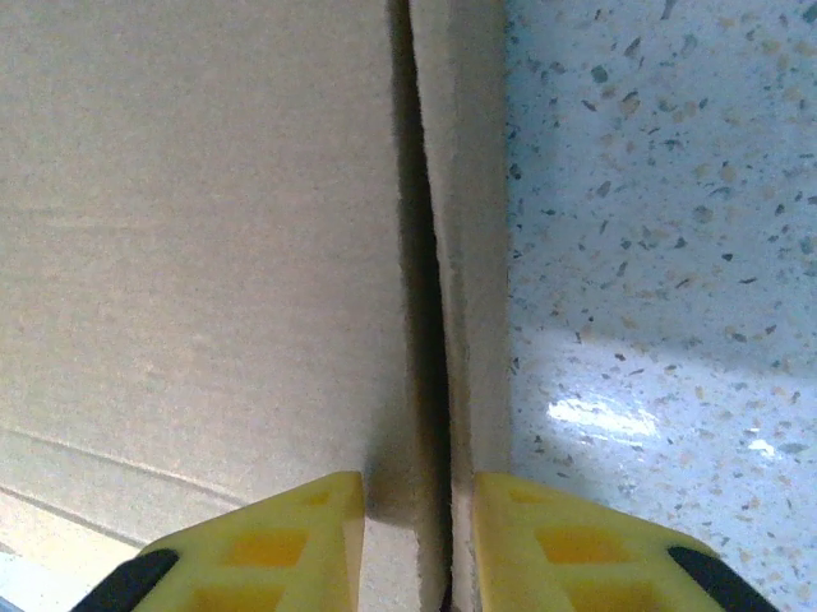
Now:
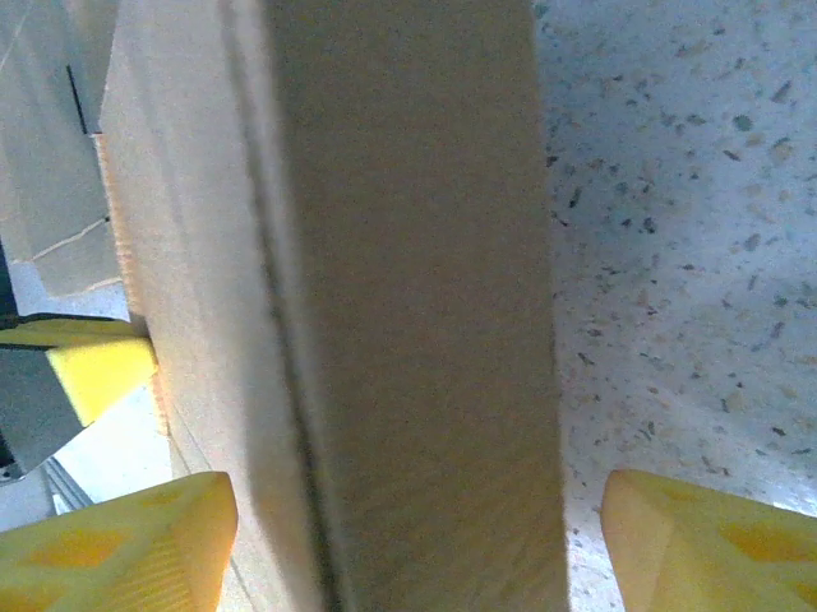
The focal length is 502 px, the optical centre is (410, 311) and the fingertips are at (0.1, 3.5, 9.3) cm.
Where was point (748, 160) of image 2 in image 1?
[603, 110]
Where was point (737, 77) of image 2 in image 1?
[595, 28]
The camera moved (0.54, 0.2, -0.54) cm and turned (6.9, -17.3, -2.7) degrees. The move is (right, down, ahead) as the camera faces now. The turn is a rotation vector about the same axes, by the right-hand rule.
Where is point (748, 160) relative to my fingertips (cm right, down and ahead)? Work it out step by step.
Same point in image 1: (603, 110)
Lens distortion: small
Without the rotation = (603, 110) rotated by (-6.9, 17.3, 2.7) degrees = (803, 162)
Disparity in x = 803 − 748 = 55 px
Pixels from centre = 803 − 410 = 393 px
Depth = (focal length × move right − pixels from centre × move ahead) / disparity = (502 × 0.54 − 393 × (-0.54)) / 55 = (271.08 − (-212.22)) / 55 = 483.3 / 55 = 8.8 cm
Right of the camera = (x − centre x) × depth / focal length = (748 − 410) × 8.8 / 502 = 5.9 cm
Down from the camera = (y − centre y) × depth / focal length = (160 − 311) × 8.8 / 502 = -2.6 cm
Offset = (right, down, depth) − fingertips = (5.9, -2.6, 8.8) − (0.1, 3.5, 9.3) = (5.8, -6.1, -0.5) cm
Between the fingers? no
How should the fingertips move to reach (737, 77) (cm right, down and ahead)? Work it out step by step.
Same point in image 1: (595, 28)
Lens distortion: small
Without the rotation = (595, 28) rotated by (-6.9, 17.3, 2.7) degrees = (790, 75)
Disparity in x = 790 − 737 = 53 px
Pixels from centre = 790 − 410 = 380 px
Depth = (focal length × move right − pixels from centre × move ahead) / disparity = (502 × 0.54 − 380 × (-0.54)) / 53 = (271.08 − (-205.2)) / 53 = 476.28 / 53 = 9.0 cm
Right of the camera = (x − centre x) × depth / focal length = (737 − 410) × 9.0 / 502 = 5.9 cm
Down from the camera = (y − centre y) × depth / focal length = (77 − 311) × 9.0 / 502 = -4.2 cm
Offset = (right, down, depth) − fingertips = (5.9, -4.2, 9.0) − (0.1, 3.5, 9.3) = (5.8, -7.7, -0.3) cm
Between the fingers? no
